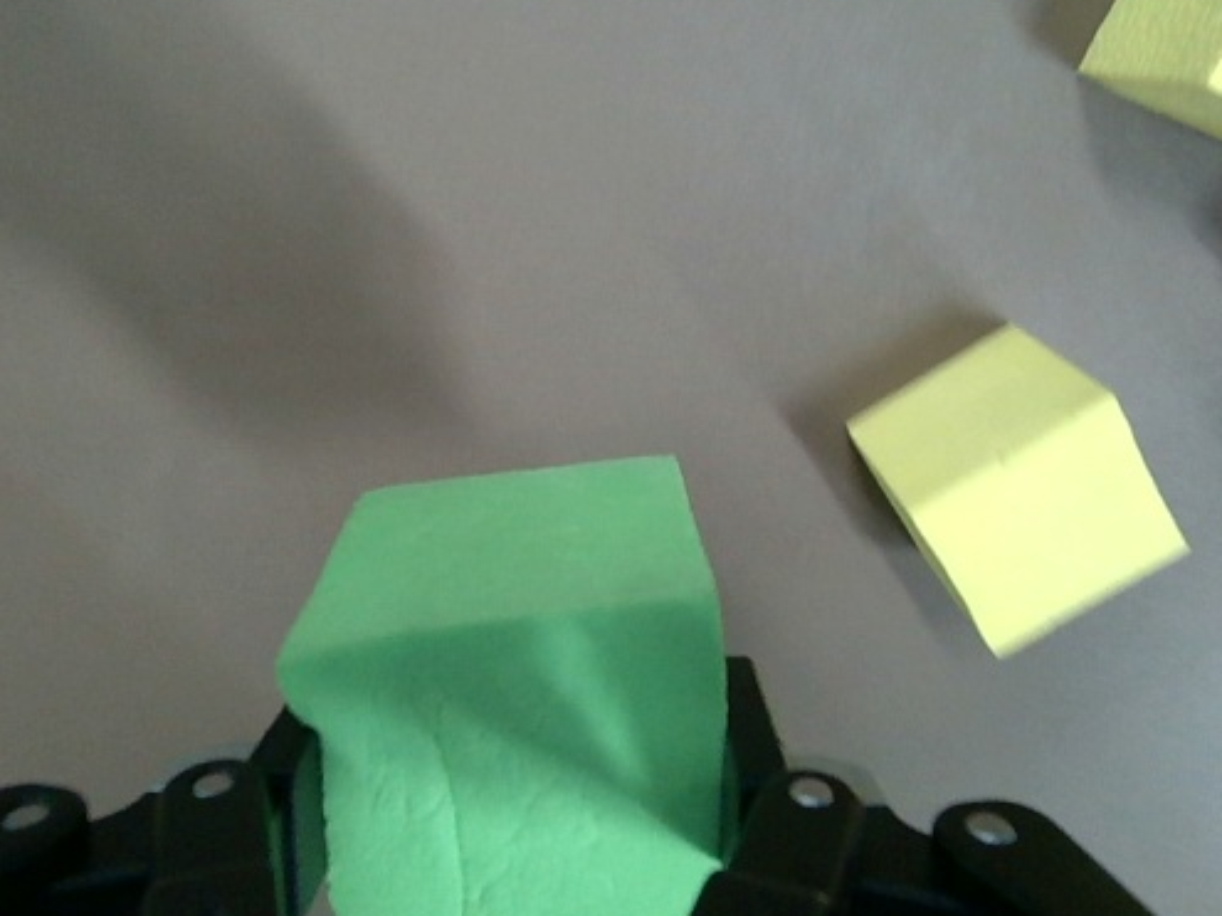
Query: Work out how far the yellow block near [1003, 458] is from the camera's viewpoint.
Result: 10.4in.
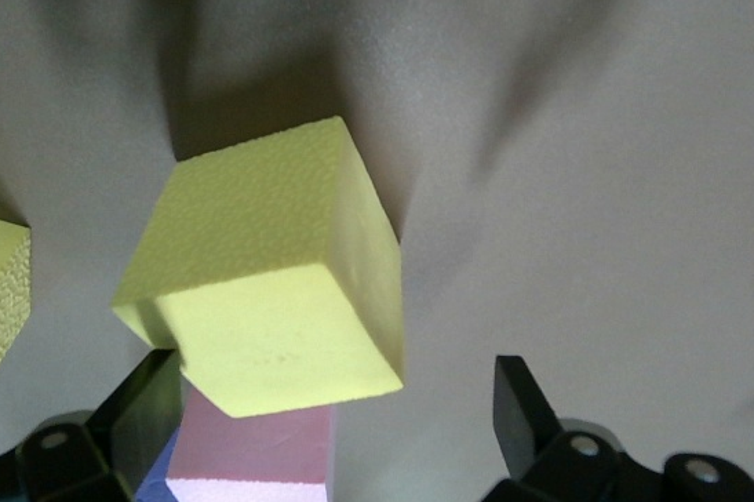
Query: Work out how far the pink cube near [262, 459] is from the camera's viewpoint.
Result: 7.9in.
